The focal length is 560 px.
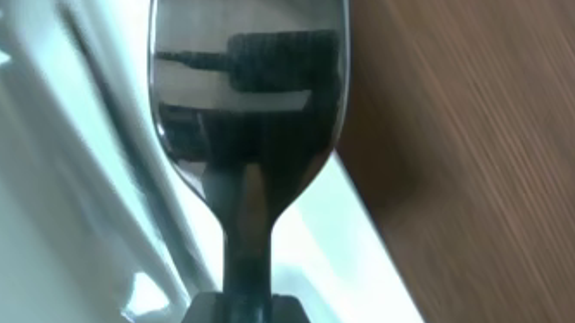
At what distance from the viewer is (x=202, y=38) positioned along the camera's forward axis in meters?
0.07

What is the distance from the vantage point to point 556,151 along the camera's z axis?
0.799 ft

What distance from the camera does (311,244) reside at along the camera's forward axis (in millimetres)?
188

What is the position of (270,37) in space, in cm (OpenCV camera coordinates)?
(-0.2, -1.6, 7.2)

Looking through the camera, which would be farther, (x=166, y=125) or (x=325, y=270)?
(x=325, y=270)

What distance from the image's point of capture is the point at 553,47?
0.23m

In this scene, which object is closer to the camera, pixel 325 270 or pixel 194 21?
pixel 194 21

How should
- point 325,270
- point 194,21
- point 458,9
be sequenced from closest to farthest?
point 194,21 < point 325,270 < point 458,9

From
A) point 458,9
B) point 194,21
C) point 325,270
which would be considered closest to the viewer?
point 194,21

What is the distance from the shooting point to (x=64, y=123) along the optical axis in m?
0.20

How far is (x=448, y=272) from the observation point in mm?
245

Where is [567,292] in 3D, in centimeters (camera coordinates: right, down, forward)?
(12.2, 5.7, 26.0)

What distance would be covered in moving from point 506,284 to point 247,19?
0.22 meters

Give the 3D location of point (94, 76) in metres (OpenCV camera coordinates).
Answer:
(-0.070, -0.031, 0.197)

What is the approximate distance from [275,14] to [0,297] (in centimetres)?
18.8

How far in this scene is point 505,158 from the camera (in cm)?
23.8

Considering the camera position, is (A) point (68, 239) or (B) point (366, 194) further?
(B) point (366, 194)

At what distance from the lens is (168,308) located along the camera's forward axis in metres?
0.22

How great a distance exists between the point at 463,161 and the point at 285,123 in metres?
0.17

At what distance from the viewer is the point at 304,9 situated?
72 millimetres

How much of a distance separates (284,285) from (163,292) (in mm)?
52

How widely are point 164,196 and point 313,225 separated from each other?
0.206 ft

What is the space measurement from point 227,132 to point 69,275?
0.16 m
